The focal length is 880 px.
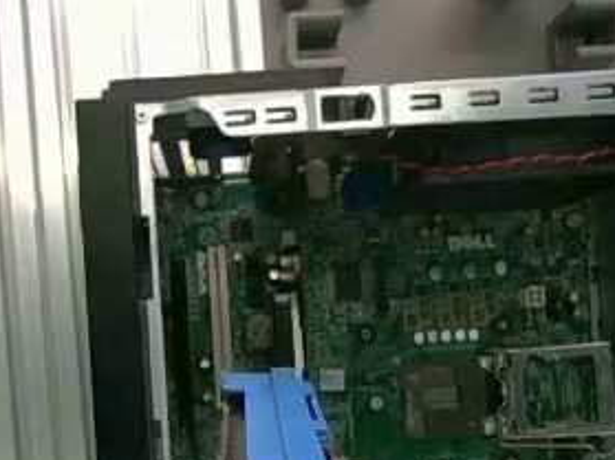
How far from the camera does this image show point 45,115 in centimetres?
49.6

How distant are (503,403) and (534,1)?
22.9 cm

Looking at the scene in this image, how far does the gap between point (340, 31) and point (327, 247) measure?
12.3cm

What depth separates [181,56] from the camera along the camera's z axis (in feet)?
1.665

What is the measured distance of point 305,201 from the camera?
18.89 inches

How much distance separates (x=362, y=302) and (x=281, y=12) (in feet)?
0.559

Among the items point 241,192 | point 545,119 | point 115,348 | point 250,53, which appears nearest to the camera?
point 115,348

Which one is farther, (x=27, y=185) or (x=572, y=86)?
(x=27, y=185)

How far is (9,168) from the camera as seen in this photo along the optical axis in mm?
490

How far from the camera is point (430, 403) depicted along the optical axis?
47.2 cm

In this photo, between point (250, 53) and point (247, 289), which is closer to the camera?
point (247, 289)

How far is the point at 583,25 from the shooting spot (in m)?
0.498

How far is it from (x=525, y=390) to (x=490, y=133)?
0.188 metres

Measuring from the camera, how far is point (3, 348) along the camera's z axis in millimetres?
476

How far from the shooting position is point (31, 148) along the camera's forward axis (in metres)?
0.493

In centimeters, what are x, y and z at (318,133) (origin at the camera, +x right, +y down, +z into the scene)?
(0.4, -3.6, 33.7)

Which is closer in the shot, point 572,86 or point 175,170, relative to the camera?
point 572,86

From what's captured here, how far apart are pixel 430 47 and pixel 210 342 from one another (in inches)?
8.16

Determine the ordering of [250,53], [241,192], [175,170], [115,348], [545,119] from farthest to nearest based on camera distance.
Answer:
[250,53], [241,192], [175,170], [545,119], [115,348]

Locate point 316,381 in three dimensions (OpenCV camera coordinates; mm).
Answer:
(5, 82, 469)

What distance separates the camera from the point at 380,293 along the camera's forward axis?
0.478 m

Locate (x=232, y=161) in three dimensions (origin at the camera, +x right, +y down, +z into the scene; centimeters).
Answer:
(-4.1, -3.6, 47.5)

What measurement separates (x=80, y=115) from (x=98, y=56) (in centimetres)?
19.6
